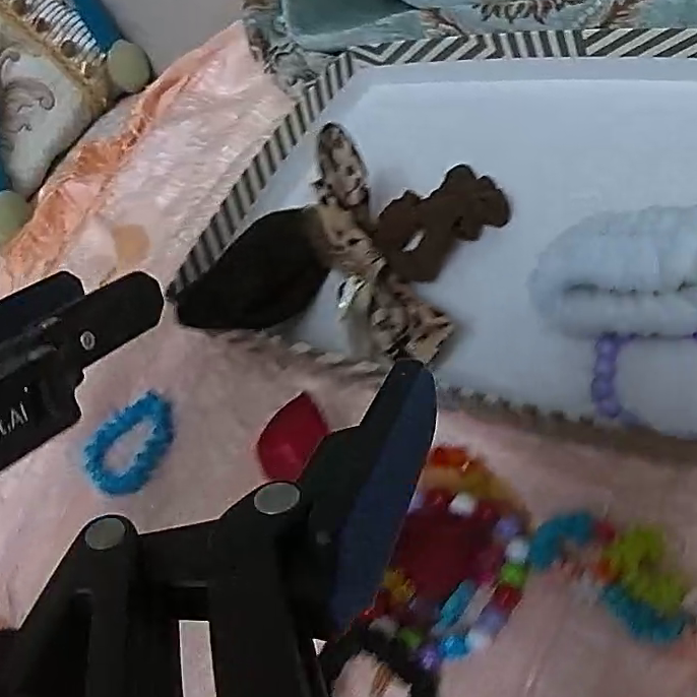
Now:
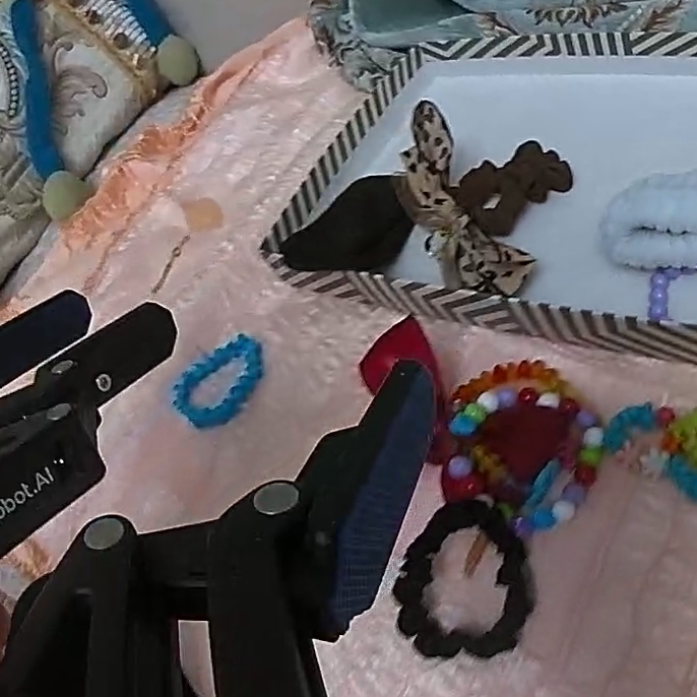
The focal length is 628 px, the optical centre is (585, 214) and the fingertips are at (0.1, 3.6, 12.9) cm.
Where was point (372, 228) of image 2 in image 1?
[273, 277]
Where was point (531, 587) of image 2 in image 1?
out of view
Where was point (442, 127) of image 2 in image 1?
[352, 154]
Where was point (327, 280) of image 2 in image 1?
[232, 335]
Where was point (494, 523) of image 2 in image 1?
[395, 654]
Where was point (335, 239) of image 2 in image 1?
[228, 294]
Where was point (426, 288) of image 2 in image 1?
[325, 356]
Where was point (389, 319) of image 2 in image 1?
[296, 383]
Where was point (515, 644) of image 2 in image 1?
out of view
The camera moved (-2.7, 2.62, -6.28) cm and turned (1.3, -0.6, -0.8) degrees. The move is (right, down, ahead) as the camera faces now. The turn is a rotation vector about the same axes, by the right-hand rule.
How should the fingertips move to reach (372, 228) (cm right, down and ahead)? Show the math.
In image 1: (273, 277)
Lens distortion: too large to triangulate
Depth by eye ≈ 34.1 cm
Right of the camera ≈ -12.0 cm
Down from the camera ≈ 0.8 cm
Offset = (right, down, depth) − fingertips = (-12.0, 0.8, 34.1) − (0.1, 3.6, 12.9) = (-12.1, -2.8, 21.2) cm
If I closed now, would that point be between the fingertips? no
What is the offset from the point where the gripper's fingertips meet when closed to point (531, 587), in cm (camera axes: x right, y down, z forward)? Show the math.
In image 1: out of view, so can't triangulate
Depth by eye ≈ 21.3 cm
Right of the camera ≈ -2.1 cm
Down from the camera ≈ 14.5 cm
Offset = (right, down, depth) − fingertips = (-2.1, 14.5, 21.3) − (0.1, 3.6, 12.9) = (-2.2, 10.9, 8.4) cm
If I closed now, would that point be between the fingertips? no
